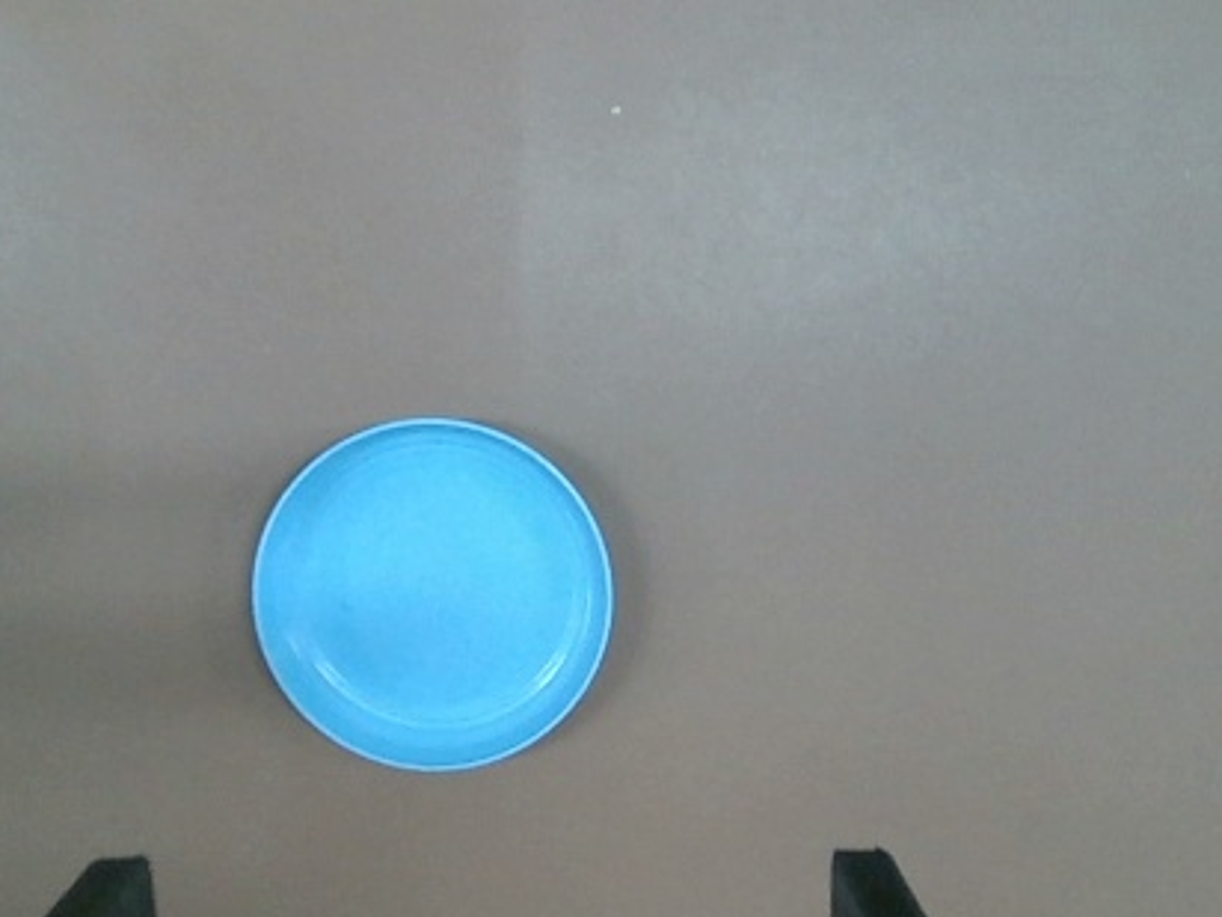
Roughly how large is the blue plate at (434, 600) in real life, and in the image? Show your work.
Physical span: about 20.1 cm
Edges: (253, 595), (612, 595)
Span in the image = 612 - 253 = 359 px
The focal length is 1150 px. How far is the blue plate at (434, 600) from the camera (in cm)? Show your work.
Depth = focal length * physical span / span in the image = 1150 * 20.1 / 359 = 64.4 cm
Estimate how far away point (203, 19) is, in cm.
62.6
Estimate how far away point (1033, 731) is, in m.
0.666
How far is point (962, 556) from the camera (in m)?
0.654
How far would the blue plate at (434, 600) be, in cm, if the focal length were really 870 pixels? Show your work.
Depth = focal length * physical span / span in the image = 870 * 20.1 / 359 = 48.7 cm
